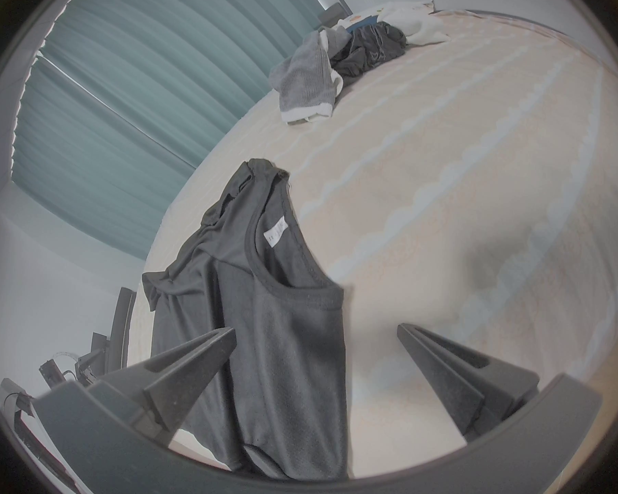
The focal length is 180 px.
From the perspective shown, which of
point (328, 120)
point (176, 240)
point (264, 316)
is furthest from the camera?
point (176, 240)

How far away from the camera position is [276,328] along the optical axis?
0.135 m

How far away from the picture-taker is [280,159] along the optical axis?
268 millimetres

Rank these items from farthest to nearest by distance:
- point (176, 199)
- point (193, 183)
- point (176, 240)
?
point (176, 199) > point (193, 183) > point (176, 240)

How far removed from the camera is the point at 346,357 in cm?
10.1

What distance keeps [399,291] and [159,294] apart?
53.5 centimetres

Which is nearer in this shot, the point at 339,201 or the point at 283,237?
the point at 339,201

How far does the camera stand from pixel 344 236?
0.140m

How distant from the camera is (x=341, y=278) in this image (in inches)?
5.00

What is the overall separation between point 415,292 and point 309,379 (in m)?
0.089

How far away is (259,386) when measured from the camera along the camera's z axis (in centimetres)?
12.4

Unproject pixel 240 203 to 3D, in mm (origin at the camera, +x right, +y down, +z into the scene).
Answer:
(-110, -69, 268)

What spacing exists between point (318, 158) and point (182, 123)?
1.617m

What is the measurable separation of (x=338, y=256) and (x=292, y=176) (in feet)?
0.462

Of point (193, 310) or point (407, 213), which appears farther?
point (193, 310)

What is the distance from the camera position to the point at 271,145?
32.3 centimetres

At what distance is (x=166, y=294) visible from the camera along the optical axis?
340mm

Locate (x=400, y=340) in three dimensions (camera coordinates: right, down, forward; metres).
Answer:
(0.052, 0.053, 0.086)

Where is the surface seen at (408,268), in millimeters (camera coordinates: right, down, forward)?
(63, 13, 102)

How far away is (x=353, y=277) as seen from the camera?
122mm

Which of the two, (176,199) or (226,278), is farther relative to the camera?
(176,199)

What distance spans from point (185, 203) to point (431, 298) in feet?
2.947

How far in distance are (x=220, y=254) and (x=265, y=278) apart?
0.387ft
